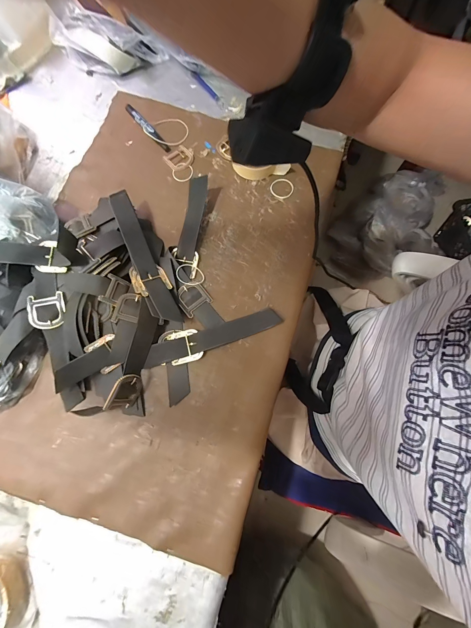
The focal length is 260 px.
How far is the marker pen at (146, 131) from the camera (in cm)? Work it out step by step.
Edge pixels: (125, 106), (170, 151)
Actual size across the view ≈ 12.3 cm
Size in pixels = √((170 − 125)² + (151 − 106)²) = 64 px
Depth = focal length × actual size / size in pixels = 260 × 12.3 / 64 = 50.0 cm
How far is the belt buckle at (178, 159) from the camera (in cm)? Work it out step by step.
Edge pixels: (169, 167), (192, 150)
Actual size across the view ≈ 5.4 cm
Size in pixels = √((192 − 169)² + (167 − 150)²) = 29 px
Depth = focal length × actual size / size in pixels = 260 × 5.4 / 29 = 48.4 cm
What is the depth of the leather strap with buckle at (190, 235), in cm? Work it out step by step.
Edge pixels: (198, 176), (182, 282)
Actual size across the view ≈ 18.5 cm
Size in pixels = √((198 − 182)² + (282 − 176)²) = 107 px
Depth = focal length × actual size / size in pixels = 260 × 18.5 / 107 = 45.0 cm
